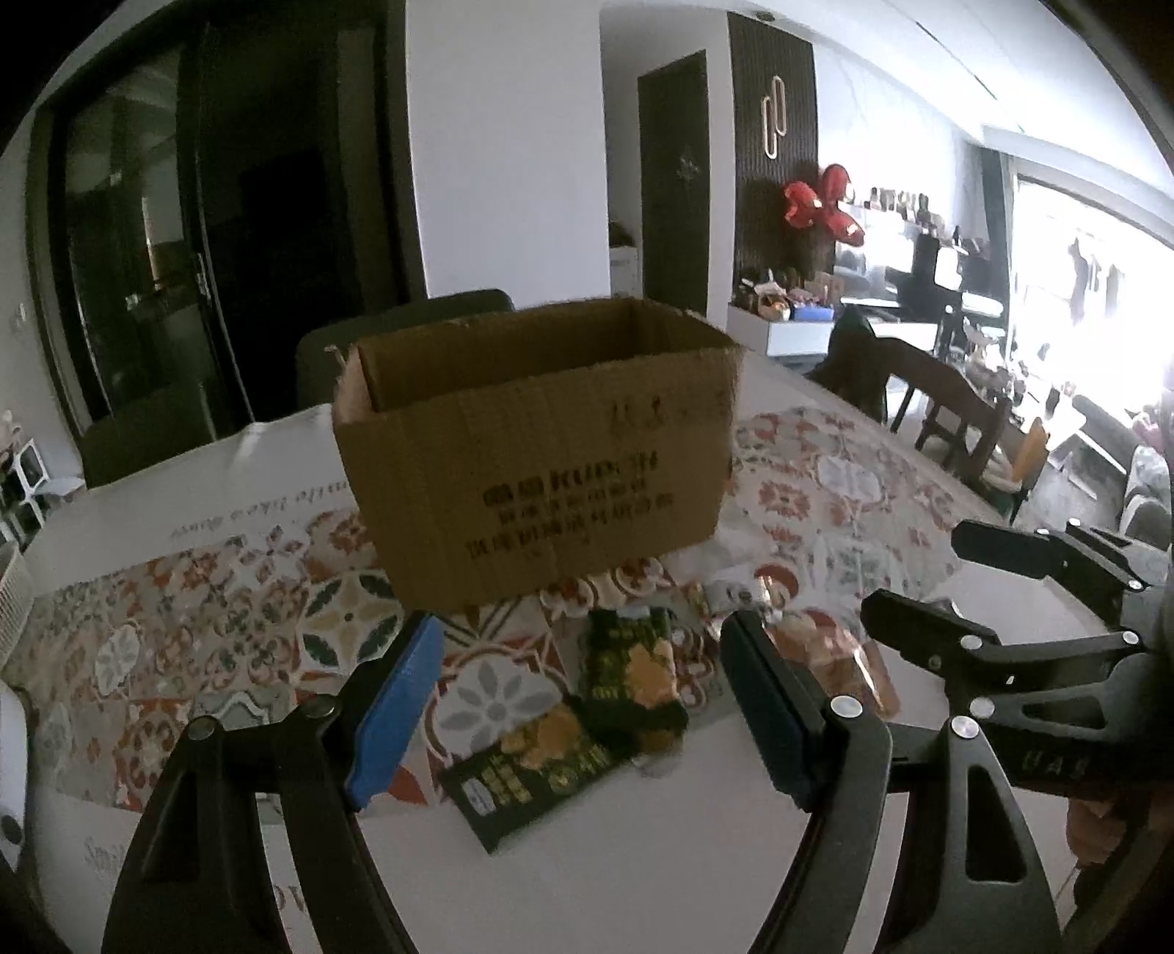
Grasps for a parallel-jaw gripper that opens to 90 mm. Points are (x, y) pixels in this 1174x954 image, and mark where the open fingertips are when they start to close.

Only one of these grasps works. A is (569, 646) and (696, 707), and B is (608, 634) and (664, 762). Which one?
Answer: A

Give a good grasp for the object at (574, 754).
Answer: [[551, 693], [696, 725]]

